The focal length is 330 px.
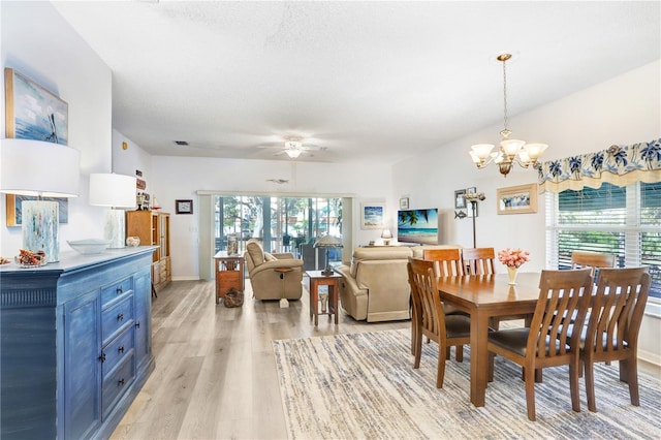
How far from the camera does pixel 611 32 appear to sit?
2445mm

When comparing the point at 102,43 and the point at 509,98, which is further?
the point at 509,98

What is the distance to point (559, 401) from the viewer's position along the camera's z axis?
7.59 ft

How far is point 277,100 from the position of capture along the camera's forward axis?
3.79 m

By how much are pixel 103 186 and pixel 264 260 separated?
3.10 metres

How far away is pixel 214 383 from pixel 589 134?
4361mm

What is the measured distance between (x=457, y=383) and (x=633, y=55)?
3.15 metres

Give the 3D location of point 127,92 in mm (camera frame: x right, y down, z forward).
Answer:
(-2194, -1379, 3527)

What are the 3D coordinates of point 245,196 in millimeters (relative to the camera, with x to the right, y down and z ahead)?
(-1977, -539, 7570)

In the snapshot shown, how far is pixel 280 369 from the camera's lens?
9.27 ft

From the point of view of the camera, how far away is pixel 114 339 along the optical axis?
2.05 m

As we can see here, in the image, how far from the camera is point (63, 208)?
218cm

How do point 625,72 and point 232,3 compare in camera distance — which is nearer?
point 232,3

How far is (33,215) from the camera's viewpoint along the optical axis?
1.54m

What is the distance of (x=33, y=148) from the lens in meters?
1.43

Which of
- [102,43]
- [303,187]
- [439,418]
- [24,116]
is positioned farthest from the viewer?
[303,187]

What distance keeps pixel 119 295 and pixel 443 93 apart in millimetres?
3556

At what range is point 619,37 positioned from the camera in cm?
252

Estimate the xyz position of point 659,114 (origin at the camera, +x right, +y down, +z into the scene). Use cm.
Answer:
(288, -93, 286)

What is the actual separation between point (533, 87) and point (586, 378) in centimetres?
280

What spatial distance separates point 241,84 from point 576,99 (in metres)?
3.64

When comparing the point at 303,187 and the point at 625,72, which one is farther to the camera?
the point at 303,187

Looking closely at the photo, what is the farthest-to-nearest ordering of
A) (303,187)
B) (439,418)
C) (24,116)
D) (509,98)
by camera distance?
(303,187), (509,98), (439,418), (24,116)
